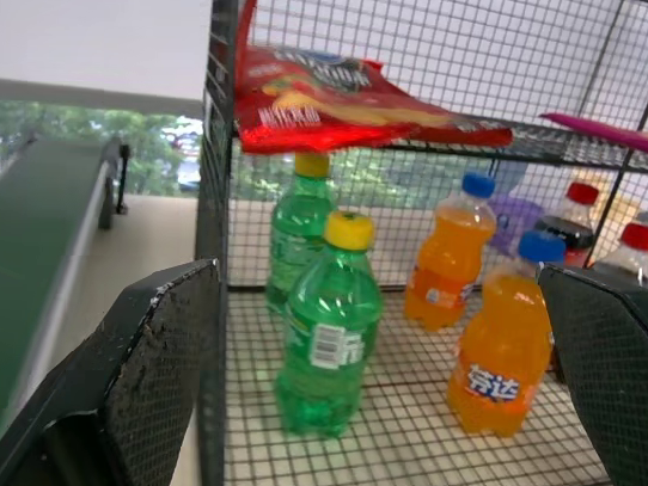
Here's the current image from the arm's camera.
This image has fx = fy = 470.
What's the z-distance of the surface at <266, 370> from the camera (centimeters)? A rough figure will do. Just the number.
38
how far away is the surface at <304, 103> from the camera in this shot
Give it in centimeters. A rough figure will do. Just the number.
24
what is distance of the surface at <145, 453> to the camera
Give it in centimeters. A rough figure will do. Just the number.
7
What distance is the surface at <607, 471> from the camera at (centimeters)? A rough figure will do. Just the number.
8
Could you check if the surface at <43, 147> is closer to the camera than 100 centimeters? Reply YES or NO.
YES
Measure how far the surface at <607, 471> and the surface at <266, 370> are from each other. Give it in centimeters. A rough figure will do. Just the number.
33
